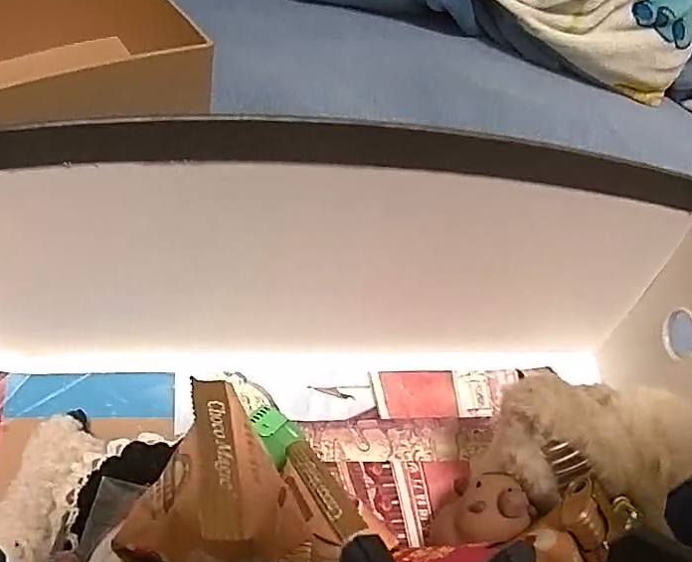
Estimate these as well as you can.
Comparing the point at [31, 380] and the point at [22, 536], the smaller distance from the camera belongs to the point at [22, 536].
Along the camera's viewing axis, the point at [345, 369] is 25.8 cm out.
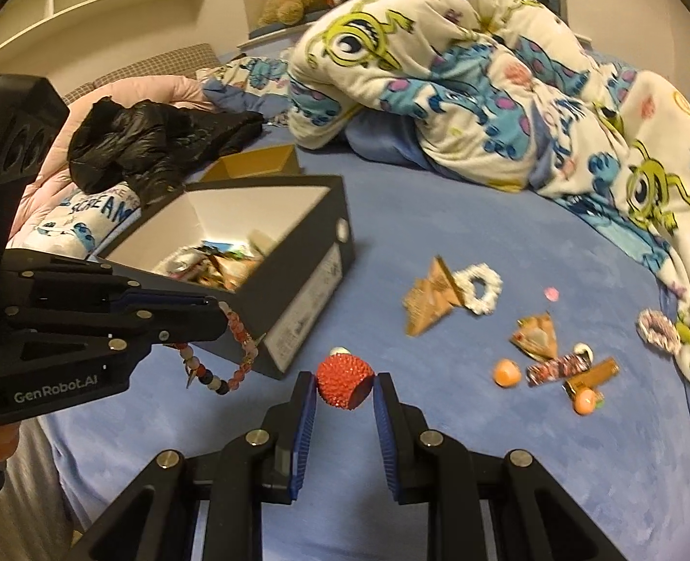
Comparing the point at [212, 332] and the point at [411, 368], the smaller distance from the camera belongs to the point at [212, 332].
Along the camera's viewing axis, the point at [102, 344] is 7.5 cm out.
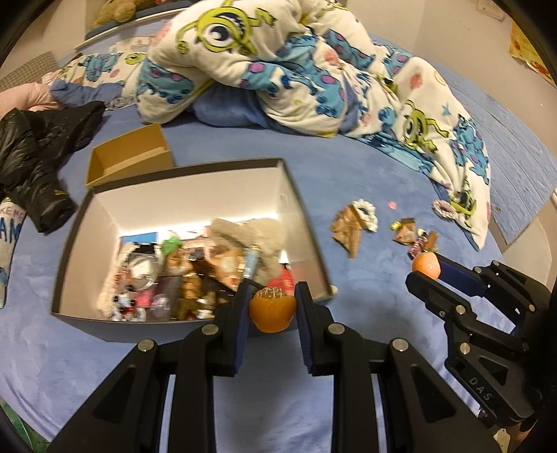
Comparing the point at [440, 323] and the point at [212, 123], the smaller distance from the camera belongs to the point at [440, 323].
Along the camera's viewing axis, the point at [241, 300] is 10.1 cm out.
